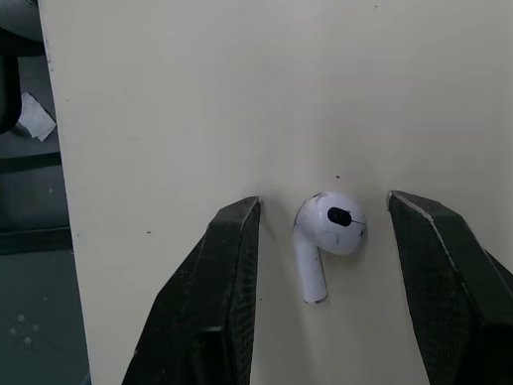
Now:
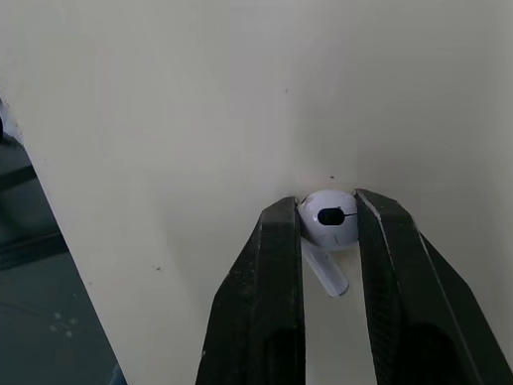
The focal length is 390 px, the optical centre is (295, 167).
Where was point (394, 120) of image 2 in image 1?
[410, 115]
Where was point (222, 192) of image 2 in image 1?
[221, 158]
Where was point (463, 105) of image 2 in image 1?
[483, 114]
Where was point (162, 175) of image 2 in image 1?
[163, 128]
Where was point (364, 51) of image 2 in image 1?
[393, 39]
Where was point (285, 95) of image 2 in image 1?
[305, 69]
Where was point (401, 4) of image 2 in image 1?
[436, 0]
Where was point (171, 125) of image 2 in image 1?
[184, 78]
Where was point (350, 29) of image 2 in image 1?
[383, 15]
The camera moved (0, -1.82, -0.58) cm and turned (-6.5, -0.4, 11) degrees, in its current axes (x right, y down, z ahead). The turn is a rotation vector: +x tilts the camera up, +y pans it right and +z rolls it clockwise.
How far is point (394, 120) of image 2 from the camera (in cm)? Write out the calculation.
Match in image 1: (410, 115)
Lens distortion: small
Corrected for the turn = (410, 115) rotated by (6.5, 0.4, -11) degrees = (399, 47)
Parallax in y = 47 - 120 = -73 px
Pixels from centre = 47 - 167 = -120 px
Depth = (focal length * move down - pixels from centre * move ahead) / parallax = (390 * (-1.82) - (-120) * (-0.58)) / (-73) = (-709.8 - 69.6) / (-73) = -779.4 / (-73) = 10.7 cm
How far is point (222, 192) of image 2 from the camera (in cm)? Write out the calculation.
Match in image 1: (221, 158)
Lens distortion: small
Corrected for the turn = (221, 158) rotated by (6.5, 0.4, -11) degrees = (219, 128)
Parallax in y = 128 - 192 = -64 px
Pixels from centre = 128 - 167 = -39 px
Depth = (focal length * move down - pixels from centre * move ahead) / parallax = (390 * (-1.82) - (-39) * (-0.58)) / (-64) = (-709.8 - 22.62) / (-64) = -732.42 / (-64) = 11.4 cm
